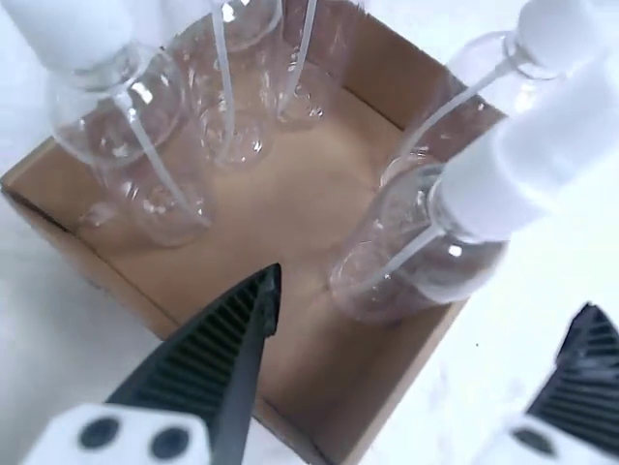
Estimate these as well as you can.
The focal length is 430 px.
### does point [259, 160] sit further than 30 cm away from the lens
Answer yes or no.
No

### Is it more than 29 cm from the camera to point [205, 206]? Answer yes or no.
No

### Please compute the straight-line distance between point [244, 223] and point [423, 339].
10.3 cm

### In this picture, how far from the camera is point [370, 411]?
14.5 cm

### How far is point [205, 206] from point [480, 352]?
14.7 cm

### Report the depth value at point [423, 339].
15.2 cm

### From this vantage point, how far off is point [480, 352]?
20.8 cm

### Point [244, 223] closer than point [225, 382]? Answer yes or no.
No

